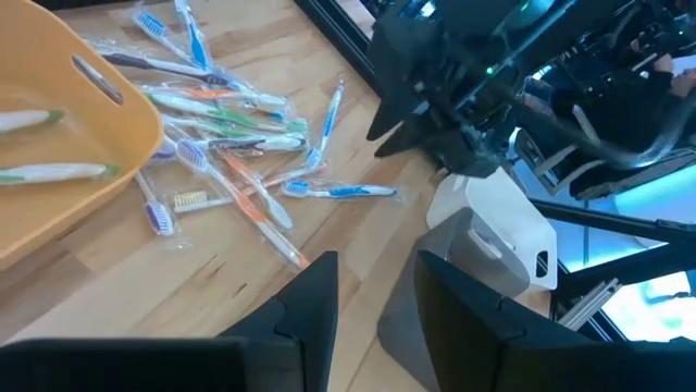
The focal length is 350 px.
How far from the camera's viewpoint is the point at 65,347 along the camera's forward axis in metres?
0.034

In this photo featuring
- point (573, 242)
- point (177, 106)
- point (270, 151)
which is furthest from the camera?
point (573, 242)

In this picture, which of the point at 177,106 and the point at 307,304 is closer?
the point at 307,304

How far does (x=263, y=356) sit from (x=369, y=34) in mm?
711

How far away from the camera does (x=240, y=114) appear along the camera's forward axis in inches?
15.43

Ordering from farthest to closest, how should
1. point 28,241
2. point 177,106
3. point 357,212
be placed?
point 357,212
point 177,106
point 28,241

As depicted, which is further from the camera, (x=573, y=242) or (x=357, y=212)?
(x=573, y=242)

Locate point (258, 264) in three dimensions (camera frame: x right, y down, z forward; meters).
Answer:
(-0.087, 0.061, 0.334)

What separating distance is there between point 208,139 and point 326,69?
26.1cm

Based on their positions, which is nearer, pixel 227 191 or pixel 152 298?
pixel 152 298

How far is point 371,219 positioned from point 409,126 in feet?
0.544

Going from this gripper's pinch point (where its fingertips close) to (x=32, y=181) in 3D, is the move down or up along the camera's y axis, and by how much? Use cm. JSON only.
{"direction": "up", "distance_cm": 3.2}

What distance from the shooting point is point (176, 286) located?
0.284 meters

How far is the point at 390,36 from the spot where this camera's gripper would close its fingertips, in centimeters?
19.7

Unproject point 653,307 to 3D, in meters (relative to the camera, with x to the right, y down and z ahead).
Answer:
(2.909, 1.040, 3.344)

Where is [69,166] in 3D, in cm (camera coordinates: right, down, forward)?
(-21.2, -2.5, 26.2)

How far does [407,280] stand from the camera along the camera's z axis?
421mm

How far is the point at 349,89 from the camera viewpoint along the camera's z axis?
1.814 feet

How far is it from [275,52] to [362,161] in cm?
19.4

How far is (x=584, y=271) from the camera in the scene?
0.593 meters

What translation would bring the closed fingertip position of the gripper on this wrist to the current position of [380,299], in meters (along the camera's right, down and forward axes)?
(0.024, 0.095, 0.291)

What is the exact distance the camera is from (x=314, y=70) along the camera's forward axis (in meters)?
0.522

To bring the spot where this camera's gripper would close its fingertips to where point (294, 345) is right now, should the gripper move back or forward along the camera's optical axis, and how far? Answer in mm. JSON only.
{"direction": "back", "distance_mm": 57}

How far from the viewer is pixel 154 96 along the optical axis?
1.092 feet

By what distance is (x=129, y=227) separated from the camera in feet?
0.929

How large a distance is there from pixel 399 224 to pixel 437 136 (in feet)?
0.711

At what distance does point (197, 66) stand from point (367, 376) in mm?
371
